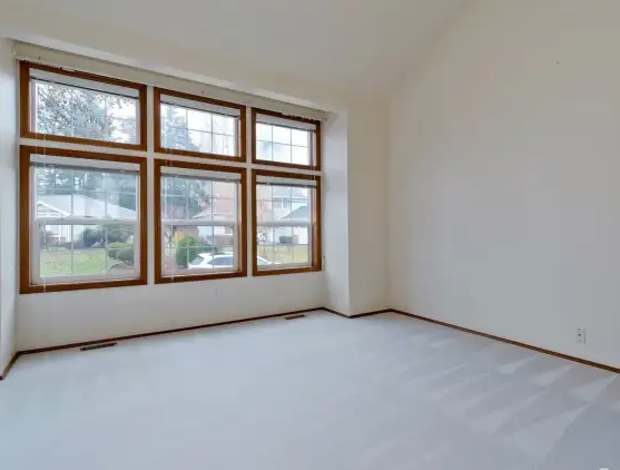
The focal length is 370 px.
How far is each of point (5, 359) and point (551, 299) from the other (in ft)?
14.8

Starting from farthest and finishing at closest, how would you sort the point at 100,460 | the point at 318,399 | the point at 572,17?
the point at 572,17, the point at 318,399, the point at 100,460

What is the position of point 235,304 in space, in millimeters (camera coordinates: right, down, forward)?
(-878, 821, 4428)

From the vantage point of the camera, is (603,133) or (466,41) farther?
(466,41)

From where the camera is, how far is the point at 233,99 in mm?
4192

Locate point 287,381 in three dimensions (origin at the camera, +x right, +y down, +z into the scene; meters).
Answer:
(-0.16, 1.07, 2.72)

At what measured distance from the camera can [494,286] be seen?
3662 millimetres

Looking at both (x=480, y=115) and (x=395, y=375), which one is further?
(x=480, y=115)

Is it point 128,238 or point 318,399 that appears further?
point 128,238

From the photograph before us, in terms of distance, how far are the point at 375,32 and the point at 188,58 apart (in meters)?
1.94

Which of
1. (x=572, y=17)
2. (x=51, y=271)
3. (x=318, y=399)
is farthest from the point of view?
(x=51, y=271)

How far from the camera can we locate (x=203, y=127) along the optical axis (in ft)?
14.0

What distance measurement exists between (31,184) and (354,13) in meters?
3.41

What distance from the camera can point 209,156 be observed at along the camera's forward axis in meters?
4.23

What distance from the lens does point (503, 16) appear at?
349 cm

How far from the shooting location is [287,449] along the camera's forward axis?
6.22ft

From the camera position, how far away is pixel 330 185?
4894 mm

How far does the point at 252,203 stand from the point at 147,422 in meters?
2.78

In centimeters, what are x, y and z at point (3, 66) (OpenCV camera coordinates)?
(-237, -131, 294)

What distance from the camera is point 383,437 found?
6.49 ft

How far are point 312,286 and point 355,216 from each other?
1.14m

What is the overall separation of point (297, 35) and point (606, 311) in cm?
369

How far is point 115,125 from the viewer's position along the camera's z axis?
12.4 ft
